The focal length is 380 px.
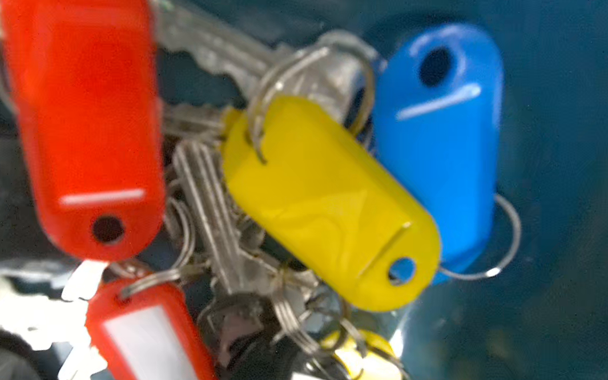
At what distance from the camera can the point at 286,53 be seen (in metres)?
0.079

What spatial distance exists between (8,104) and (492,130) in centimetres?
9.4

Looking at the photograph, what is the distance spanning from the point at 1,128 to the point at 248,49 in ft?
0.165

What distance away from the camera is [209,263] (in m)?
0.085

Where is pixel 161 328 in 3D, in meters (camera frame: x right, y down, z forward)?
(-0.033, 0.030, 0.081)

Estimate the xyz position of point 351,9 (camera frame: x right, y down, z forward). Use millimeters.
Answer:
(8, -32, 83)

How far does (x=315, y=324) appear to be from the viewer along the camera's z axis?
0.314ft

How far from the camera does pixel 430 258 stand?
3.34 inches

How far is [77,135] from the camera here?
2.45 inches

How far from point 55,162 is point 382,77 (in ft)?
0.205

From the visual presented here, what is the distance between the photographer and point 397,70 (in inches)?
3.15

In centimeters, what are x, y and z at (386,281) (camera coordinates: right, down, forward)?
(1.6, 1.8, 8.3)

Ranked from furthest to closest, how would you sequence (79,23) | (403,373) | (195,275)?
1. (403,373)
2. (195,275)
3. (79,23)

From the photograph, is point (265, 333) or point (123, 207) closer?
point (123, 207)

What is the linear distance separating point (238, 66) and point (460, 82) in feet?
0.133

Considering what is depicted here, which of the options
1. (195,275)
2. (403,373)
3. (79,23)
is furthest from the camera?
(403,373)

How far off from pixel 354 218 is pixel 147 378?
0.195 feet

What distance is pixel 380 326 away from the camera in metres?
0.113

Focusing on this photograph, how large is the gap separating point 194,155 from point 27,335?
0.060 metres

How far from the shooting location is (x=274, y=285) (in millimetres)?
88

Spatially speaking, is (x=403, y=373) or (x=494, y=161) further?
(x=403, y=373)

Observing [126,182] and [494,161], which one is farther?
[494,161]

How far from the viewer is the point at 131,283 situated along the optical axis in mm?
80
